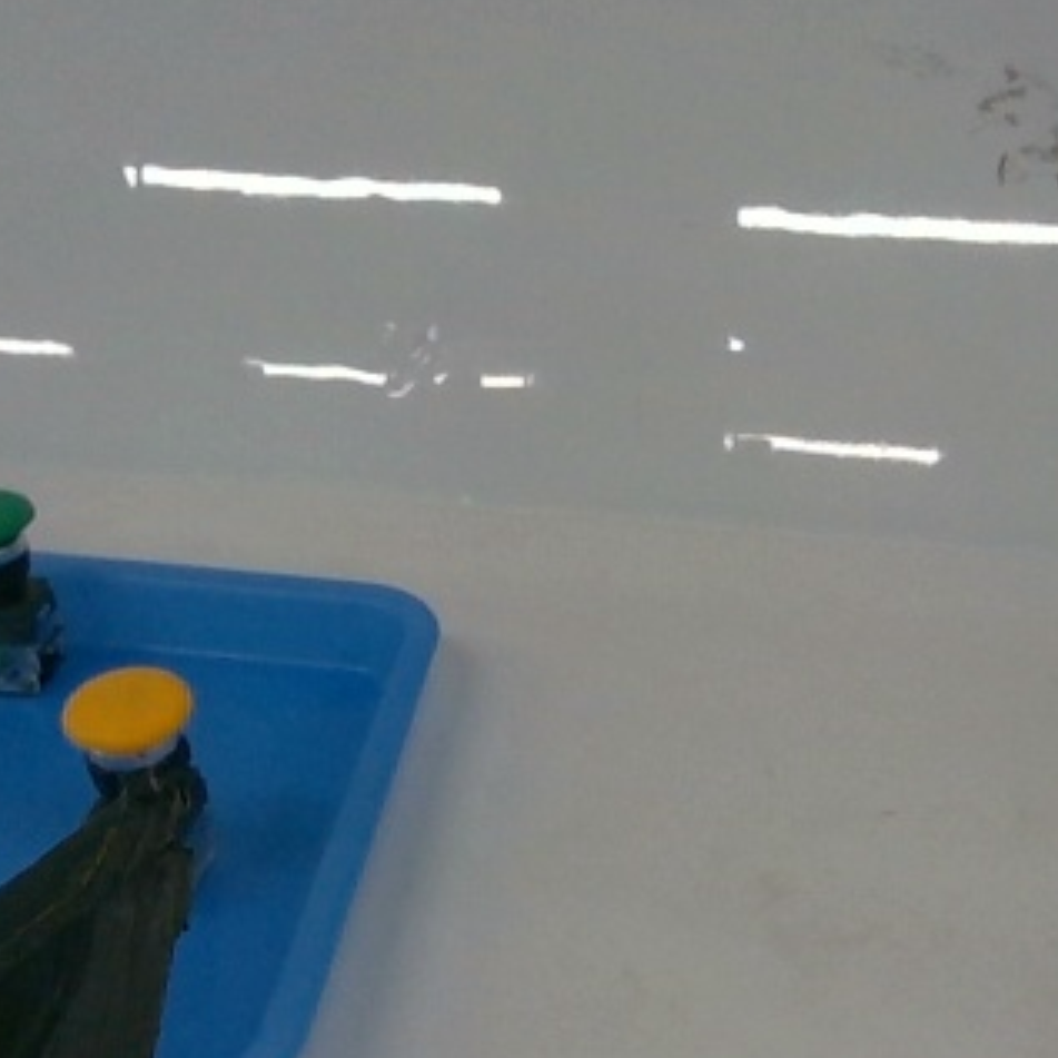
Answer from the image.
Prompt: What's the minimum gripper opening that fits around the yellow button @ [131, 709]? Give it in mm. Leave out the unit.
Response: 38

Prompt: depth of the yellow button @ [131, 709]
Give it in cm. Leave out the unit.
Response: 40.7

